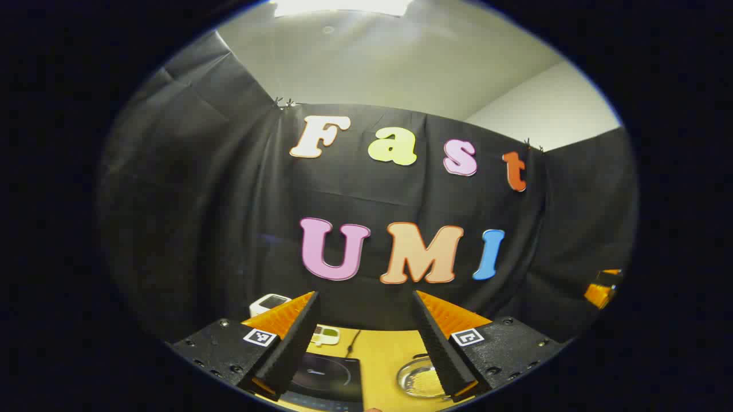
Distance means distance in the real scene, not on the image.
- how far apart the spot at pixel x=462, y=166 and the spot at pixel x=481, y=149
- around 8.1 inches
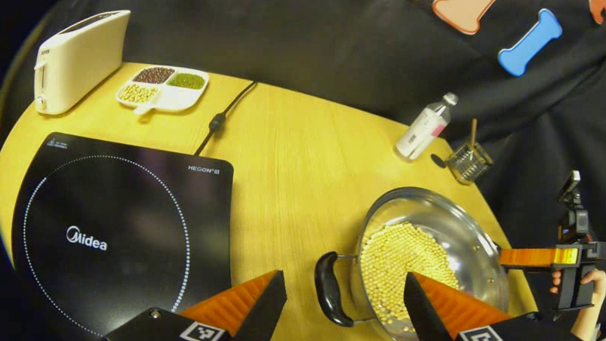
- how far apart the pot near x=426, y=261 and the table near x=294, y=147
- around 11.5 inches
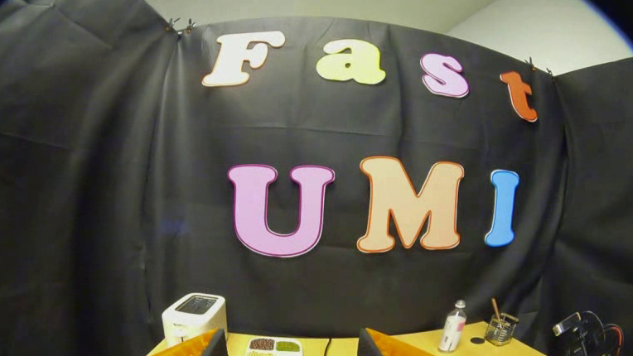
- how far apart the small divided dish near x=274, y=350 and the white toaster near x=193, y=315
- around 10.1 inches
